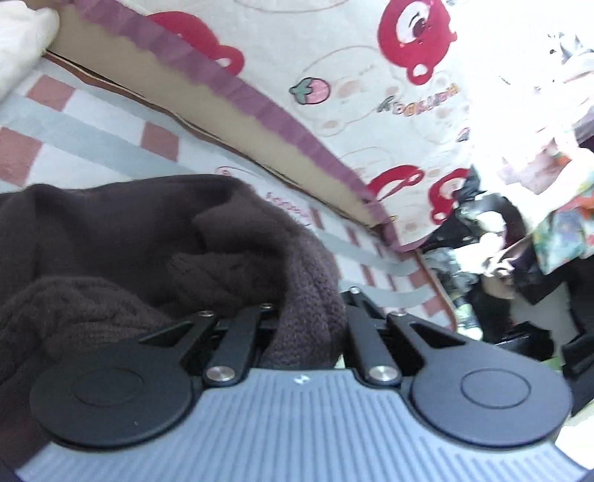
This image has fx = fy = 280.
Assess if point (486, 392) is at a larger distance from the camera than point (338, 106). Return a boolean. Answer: False
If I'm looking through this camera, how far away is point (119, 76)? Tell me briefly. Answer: The z-distance from the camera to point (119, 76) is 28.5 cm.
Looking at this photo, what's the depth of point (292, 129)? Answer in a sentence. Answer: In this image, the depth of point (292, 129) is roughly 48.8 cm.
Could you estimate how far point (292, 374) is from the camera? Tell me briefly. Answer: Along the camera's viewing axis, point (292, 374) is 6.5 cm out.
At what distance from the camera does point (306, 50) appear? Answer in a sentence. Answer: The distance between the camera and point (306, 50) comes out to 36.1 cm.
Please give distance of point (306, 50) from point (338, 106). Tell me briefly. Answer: The 3D distance between point (306, 50) and point (338, 106) comes to 13.7 cm.
